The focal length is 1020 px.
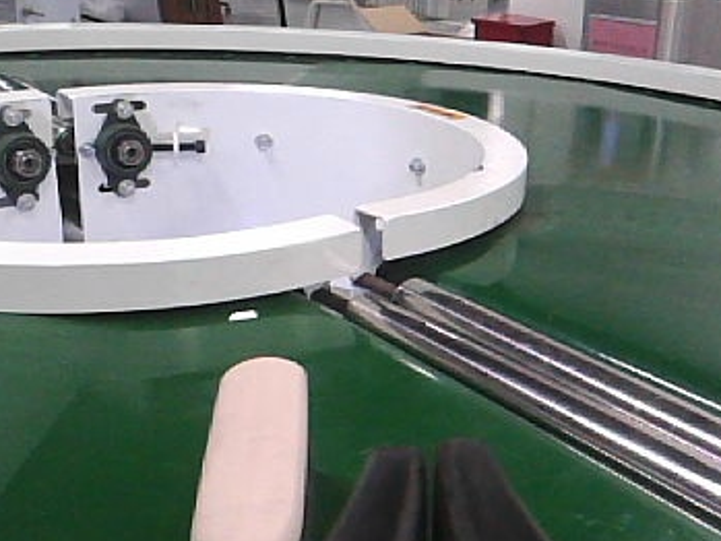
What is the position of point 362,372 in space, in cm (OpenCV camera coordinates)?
(0.1, 5.8, 58.0)

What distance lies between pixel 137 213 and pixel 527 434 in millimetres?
756

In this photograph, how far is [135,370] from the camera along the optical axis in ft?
1.887

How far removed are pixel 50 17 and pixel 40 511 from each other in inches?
69.25

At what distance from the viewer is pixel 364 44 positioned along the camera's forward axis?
5.587 feet

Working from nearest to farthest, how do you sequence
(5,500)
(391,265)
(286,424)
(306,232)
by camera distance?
(286,424) < (5,500) < (306,232) < (391,265)

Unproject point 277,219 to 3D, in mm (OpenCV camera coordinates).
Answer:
(-94, -59, 1182)

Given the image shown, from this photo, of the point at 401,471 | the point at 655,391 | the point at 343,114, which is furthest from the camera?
the point at 343,114

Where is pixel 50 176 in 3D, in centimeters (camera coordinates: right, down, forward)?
(-32.3, -9.9, 109.3)

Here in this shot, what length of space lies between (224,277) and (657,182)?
516mm

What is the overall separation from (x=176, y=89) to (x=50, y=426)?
27.98 inches

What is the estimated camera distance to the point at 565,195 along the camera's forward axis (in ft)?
3.100

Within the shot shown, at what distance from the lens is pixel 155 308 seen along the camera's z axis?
643mm

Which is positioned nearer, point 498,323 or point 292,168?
point 498,323

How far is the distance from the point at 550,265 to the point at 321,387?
0.874 feet

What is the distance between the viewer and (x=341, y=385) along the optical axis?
563mm

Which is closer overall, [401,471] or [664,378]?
[401,471]

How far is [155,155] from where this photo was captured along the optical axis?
1.160 metres

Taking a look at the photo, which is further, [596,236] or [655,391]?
[596,236]

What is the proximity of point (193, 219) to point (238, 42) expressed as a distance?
614mm

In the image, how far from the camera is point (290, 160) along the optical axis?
46.27 inches

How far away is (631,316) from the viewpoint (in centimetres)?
66.9

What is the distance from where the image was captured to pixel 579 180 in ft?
3.260
